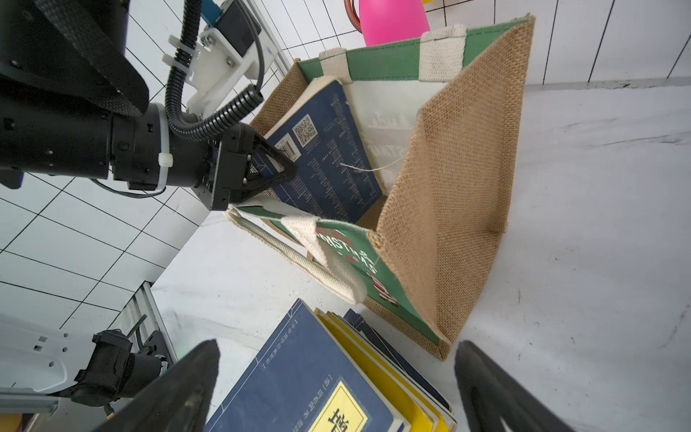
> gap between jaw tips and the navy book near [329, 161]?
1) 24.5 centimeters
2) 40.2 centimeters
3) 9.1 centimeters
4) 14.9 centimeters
1
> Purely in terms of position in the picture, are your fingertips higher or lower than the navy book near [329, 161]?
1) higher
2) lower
2
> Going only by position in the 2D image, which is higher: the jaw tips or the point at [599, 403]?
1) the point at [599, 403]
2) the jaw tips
2
